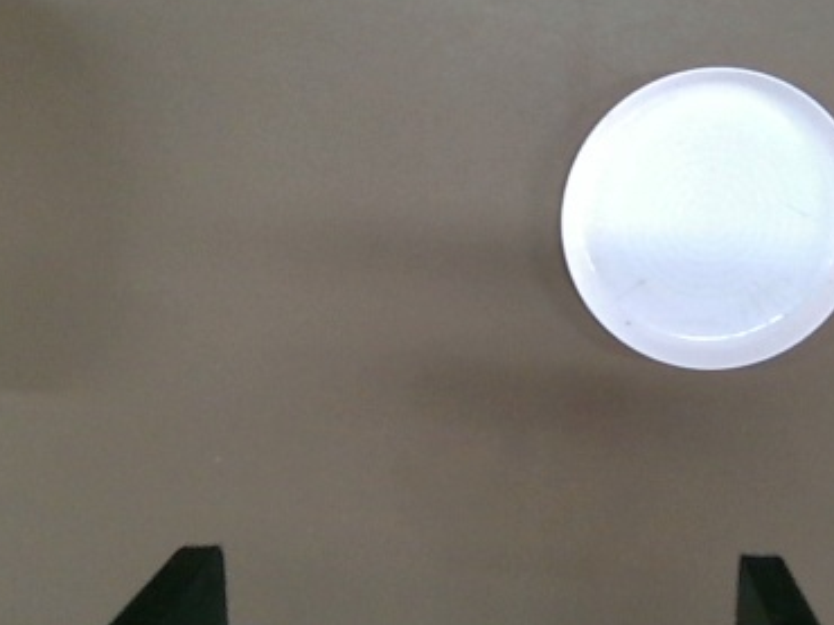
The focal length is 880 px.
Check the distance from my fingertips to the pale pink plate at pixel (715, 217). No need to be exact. 41 cm away.
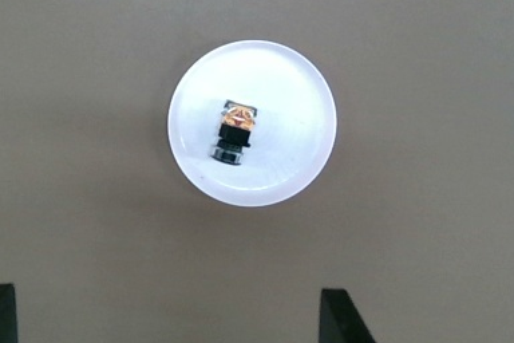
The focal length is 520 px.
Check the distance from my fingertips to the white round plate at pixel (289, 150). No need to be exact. 44 cm away.
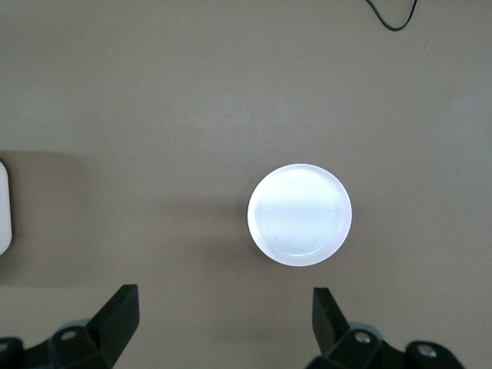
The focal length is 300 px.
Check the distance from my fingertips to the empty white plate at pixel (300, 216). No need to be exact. 39 cm away.
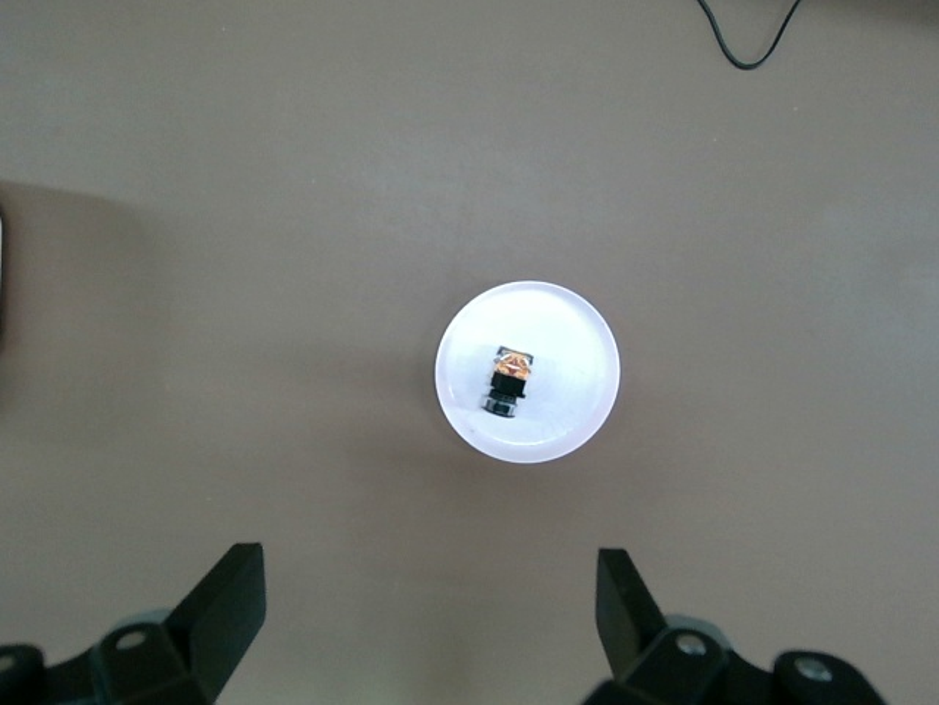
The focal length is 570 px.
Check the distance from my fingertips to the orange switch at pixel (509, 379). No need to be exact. 40 cm away.
